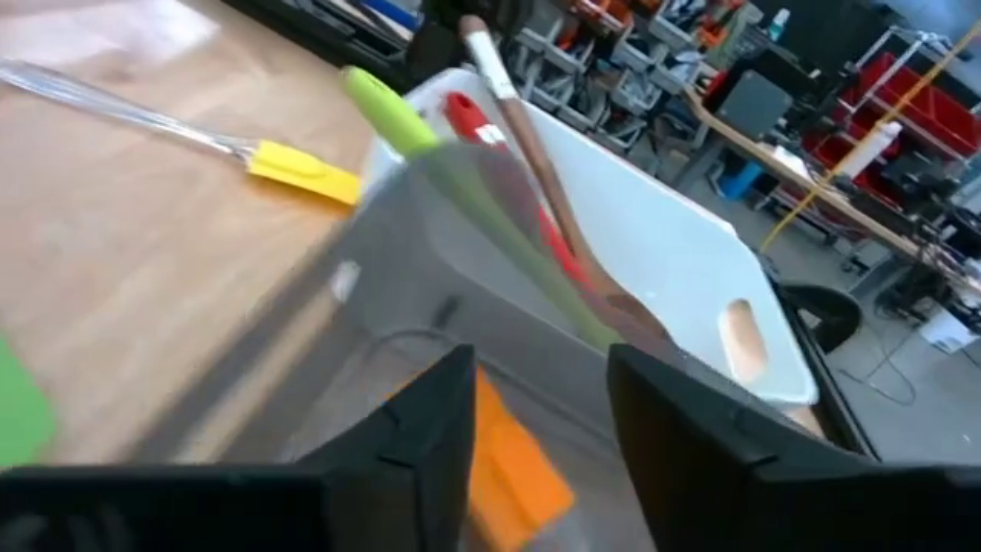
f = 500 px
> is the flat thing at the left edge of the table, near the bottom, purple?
no, it's green
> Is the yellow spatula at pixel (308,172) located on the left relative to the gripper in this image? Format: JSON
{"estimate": true}
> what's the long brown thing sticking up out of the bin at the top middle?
it looks like a wooden spoon with a white band near the end of its handle.
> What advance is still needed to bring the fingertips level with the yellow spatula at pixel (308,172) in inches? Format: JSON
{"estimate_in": 6.6}
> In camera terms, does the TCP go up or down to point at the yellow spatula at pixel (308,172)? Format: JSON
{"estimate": "up"}
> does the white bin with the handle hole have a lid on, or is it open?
it's open, with no lid on top.
